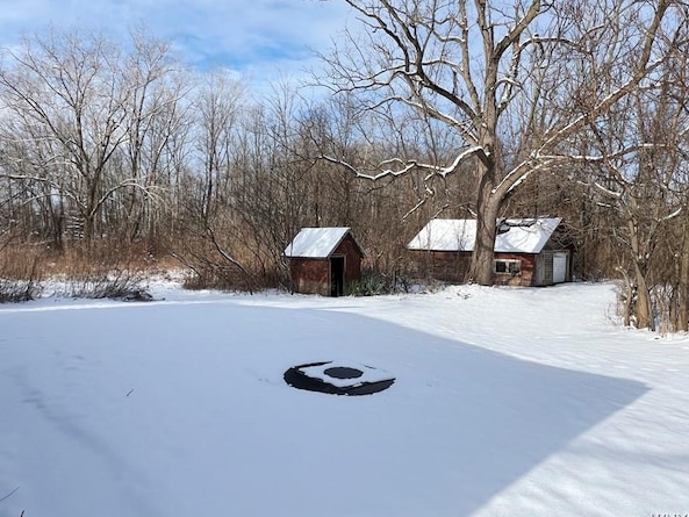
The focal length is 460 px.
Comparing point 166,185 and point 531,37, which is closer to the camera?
point 531,37

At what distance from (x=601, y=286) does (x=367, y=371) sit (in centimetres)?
1882

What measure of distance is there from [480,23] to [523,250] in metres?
9.93

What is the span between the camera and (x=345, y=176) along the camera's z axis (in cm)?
2104

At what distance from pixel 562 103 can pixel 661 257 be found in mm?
5315

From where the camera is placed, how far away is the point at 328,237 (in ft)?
52.2

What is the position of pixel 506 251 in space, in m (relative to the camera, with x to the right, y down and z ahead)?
(7.77, -0.33, 21.88)

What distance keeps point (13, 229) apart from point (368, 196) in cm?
1520

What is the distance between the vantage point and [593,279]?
79.8ft

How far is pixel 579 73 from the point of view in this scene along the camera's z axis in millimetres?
11326

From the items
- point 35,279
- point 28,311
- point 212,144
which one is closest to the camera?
point 28,311

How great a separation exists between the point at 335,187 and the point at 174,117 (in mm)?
18021

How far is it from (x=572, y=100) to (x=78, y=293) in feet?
44.4

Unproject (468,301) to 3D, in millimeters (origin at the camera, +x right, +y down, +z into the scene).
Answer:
(3744, 1295, 13723)

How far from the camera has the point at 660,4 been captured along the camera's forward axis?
30.6 feet

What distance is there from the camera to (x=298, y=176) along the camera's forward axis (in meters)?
19.3

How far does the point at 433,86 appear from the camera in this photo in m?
16.8

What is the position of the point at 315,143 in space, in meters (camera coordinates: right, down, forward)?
(-1.30, -5.17, 20.62)

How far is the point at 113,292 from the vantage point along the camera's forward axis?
1284 cm

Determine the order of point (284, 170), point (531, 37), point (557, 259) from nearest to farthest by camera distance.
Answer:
1. point (531, 37)
2. point (284, 170)
3. point (557, 259)

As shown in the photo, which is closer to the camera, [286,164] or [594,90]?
[594,90]

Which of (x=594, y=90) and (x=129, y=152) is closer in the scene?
(x=594, y=90)

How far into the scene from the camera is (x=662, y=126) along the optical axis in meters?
8.82
